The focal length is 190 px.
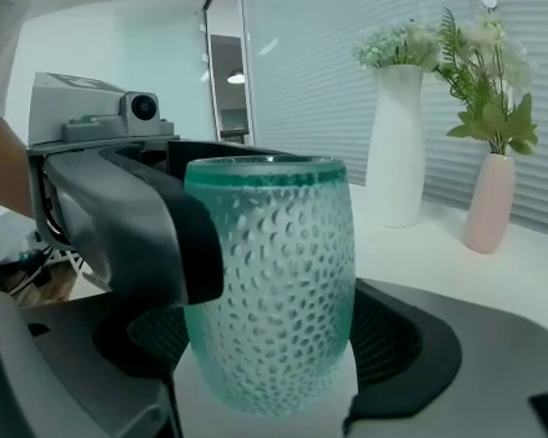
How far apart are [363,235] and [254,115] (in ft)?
3.324

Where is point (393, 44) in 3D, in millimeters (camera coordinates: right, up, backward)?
(146, 199, -140)

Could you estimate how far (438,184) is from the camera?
36.9 centimetres

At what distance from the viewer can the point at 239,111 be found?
5.932 ft

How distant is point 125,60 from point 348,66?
205.0 cm

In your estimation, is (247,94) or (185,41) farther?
(185,41)

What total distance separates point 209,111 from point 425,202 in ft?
6.653

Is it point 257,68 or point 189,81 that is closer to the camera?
point 257,68

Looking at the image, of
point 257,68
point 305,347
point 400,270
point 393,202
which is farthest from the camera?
point 257,68

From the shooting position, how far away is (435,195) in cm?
38.9

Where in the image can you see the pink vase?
[489,202]

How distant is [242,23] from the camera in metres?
0.769

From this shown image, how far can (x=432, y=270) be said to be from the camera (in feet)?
0.607

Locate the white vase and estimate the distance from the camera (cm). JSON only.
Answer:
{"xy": [395, 146], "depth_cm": 21.8}

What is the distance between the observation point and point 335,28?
41.0cm

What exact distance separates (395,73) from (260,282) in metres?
0.284

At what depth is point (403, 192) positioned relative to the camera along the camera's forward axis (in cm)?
23.9

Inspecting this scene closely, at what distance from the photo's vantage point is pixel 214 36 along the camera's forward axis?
1.364 meters

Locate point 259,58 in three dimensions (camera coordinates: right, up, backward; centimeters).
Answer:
(-8.0, 86.3, -78.3)
